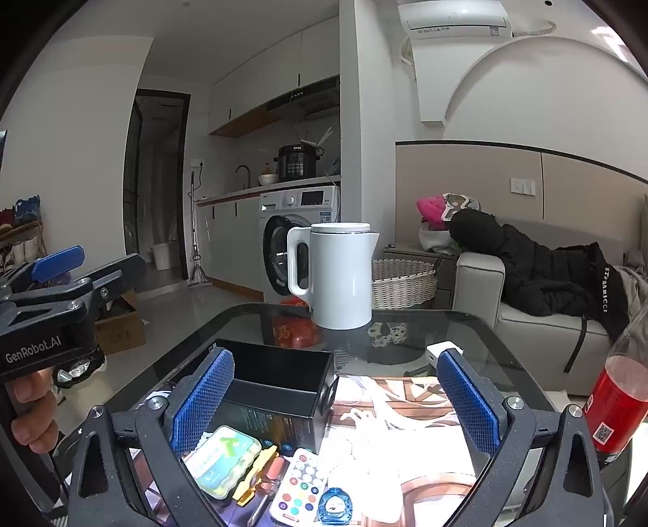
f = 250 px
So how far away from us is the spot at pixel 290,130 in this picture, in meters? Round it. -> 2.00
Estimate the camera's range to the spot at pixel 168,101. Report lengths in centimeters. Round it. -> 190
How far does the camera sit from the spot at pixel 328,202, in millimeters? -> 1277
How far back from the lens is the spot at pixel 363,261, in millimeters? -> 517
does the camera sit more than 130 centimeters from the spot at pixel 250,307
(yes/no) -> no
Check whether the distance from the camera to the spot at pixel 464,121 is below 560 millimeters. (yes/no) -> no
